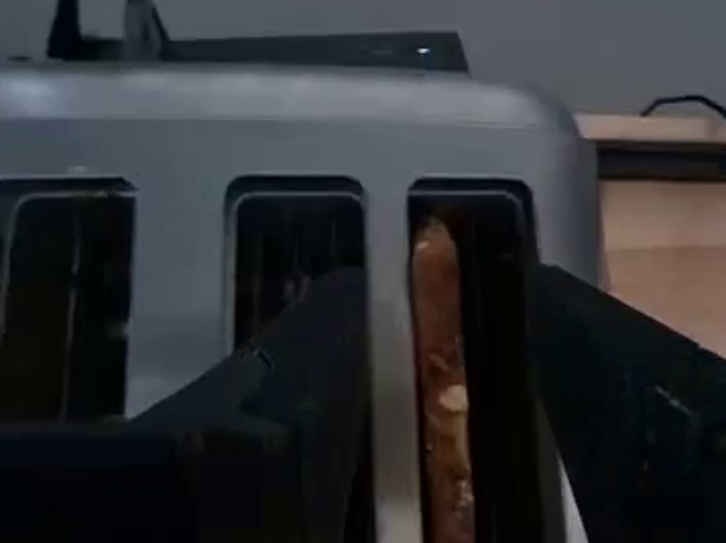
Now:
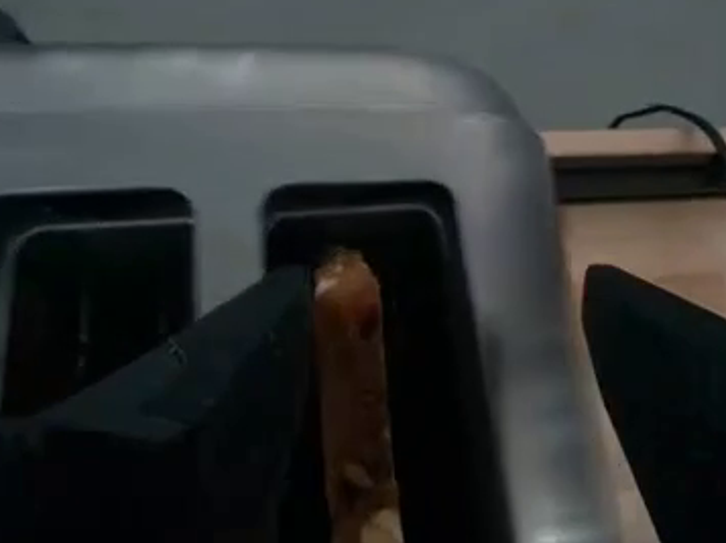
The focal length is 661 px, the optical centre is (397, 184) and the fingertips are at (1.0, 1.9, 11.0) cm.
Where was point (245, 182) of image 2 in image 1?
[397, 173]
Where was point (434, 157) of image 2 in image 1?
[517, 163]
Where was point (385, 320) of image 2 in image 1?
[462, 269]
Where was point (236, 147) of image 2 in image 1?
[390, 149]
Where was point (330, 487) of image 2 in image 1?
[423, 366]
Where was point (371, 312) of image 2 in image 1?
[450, 264]
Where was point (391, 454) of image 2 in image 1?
[461, 352]
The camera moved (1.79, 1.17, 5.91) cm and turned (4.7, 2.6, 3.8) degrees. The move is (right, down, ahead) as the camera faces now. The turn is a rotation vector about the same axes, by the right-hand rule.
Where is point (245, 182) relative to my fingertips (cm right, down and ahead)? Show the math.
In image 1: (397, 173)
Lens distortion: small
Without the rotation = (397, 173) rotated by (-4.7, -2.6, -3.8) degrees = (368, 228)
Disparity in x = 368 - 245 = 123 px
Pixels from centre = 368 - 397 = -29 px
Depth = (focal length × move right - pixels from centre × move ahead) / disparity = (661 × 1.79 - (-29) × 5.91) / 123 = (1183.19 - (-171.39)) / 123 = 1354.58 / 123 = 11.0 cm
Right of the camera = (x - centre x) × depth / focal length = (245 - 397) × 11.0 / 661 = -2.5 cm
Down from the camera = (y - centre y) × depth / focal length = (182 - 184) × 11.0 / 661 = 0.0 cm
Offset = (right, down, depth) - fingertips = (-2.5, 0.0, 11.0) - (1.0, 1.9, 11.0) = (-3.5, -1.9, 0.0) cm
Between the fingers? no
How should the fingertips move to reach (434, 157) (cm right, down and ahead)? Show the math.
In image 1: (517, 163)
Lens distortion: small
Without the rotation = (517, 163) rotated by (-4.7, -2.6, -3.8) degrees = (486, 210)
Disparity in y = 210 - 157 = 53 px
Pixels from centre = 210 - 184 = 26 px
Depth = (focal length × move down - pixels from centre × move ahead) / disparity = (661 × 1.17 - 26 × 5.91) / 53 = (773.37 - 153.66) / 53 = 619.71 / 53 = 11.7 cm
Right of the camera = (x - centre x) × depth / focal length = (434 - 397) × 11.7 / 661 = 0.7 cm
Down from the camera = (y - centre y) × depth / focal length = (157 - 184) × 11.7 / 661 = -0.5 cm
Offset = (right, down, depth) - fingertips = (0.7, -0.5, 11.7) - (1.0, 1.9, 11.0) = (-0.3, -2.4, 0.7) cm
Between the fingers? no
